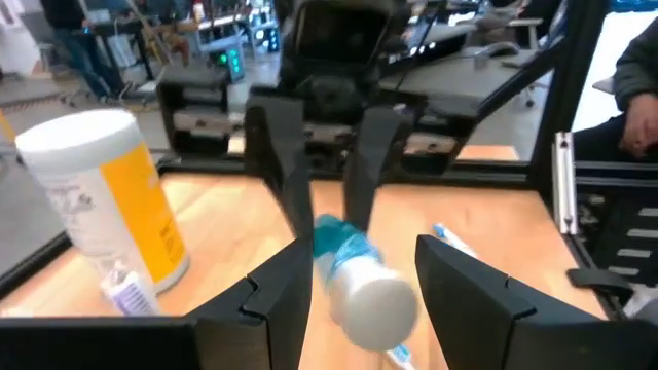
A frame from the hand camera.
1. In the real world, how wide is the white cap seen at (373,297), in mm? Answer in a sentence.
To fit around the white cap seen at (373,297), the fingers should spread 28 millimetres.
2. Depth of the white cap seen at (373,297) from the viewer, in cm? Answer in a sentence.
The white cap seen at (373,297) lies at roughly 9.0 centimetres from the camera.
